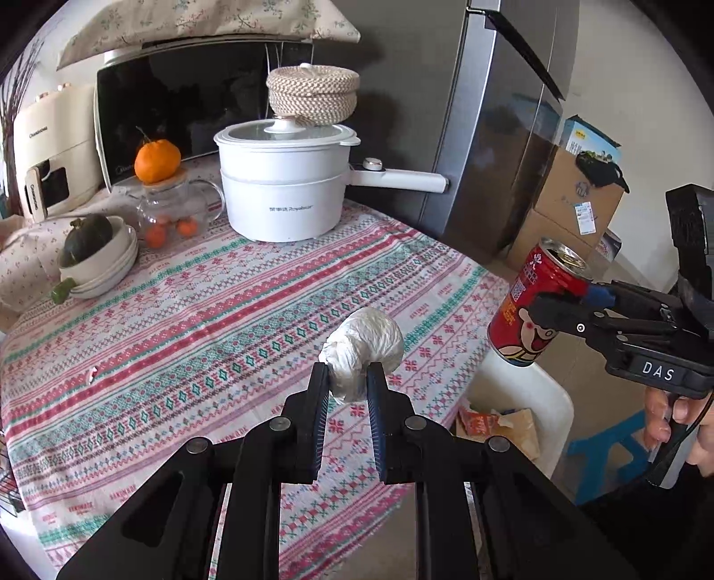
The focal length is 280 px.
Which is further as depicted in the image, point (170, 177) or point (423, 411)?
point (170, 177)

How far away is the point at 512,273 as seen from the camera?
1.058m

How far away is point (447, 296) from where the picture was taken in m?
0.390

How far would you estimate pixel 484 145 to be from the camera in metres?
0.462

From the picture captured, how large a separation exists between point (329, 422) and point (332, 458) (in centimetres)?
3.7

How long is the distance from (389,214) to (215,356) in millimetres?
550

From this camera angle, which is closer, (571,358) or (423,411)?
(423,411)

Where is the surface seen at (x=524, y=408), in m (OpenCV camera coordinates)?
(0.323, 0.199, 0.403)

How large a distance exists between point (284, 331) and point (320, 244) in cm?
18.5

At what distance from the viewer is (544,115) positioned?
599 mm

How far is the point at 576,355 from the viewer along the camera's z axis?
0.750 m

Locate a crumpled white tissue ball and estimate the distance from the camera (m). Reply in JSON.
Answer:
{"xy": [363, 345], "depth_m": 0.120}

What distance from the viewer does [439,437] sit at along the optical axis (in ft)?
0.222

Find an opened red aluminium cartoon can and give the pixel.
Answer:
(521,290)

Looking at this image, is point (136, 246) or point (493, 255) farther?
point (493, 255)

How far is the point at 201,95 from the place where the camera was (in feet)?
1.103

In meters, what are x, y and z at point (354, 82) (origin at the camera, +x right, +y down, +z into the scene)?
(0.009, -0.362, 0.347)

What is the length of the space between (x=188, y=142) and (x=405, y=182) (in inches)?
16.64

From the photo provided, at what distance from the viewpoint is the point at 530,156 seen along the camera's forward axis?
0.713 m
